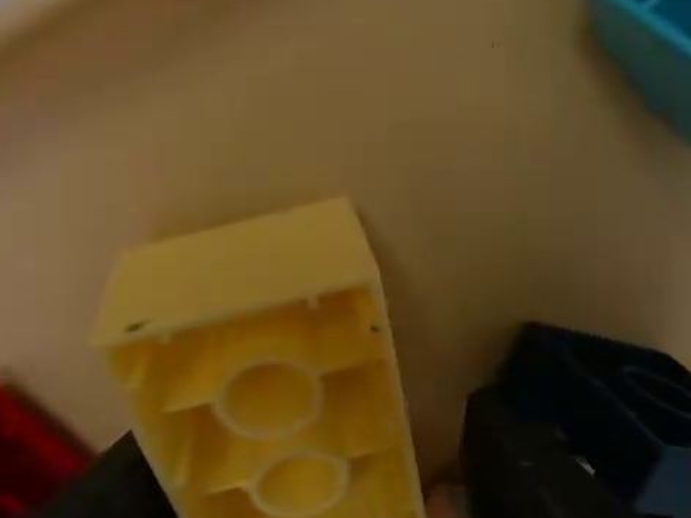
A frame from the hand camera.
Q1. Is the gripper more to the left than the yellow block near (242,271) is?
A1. no

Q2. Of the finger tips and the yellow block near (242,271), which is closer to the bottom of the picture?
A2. the finger tips

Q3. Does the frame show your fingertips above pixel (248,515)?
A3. yes

